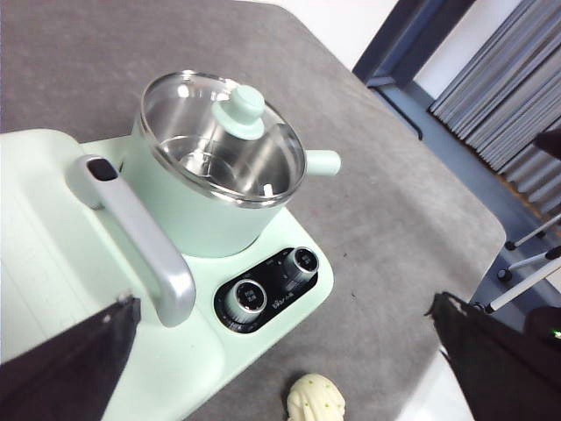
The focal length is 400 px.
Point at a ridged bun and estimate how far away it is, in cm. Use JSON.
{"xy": [316, 399], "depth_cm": 37.0}
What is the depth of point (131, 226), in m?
0.275
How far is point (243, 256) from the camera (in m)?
0.394
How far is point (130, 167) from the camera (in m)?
0.347
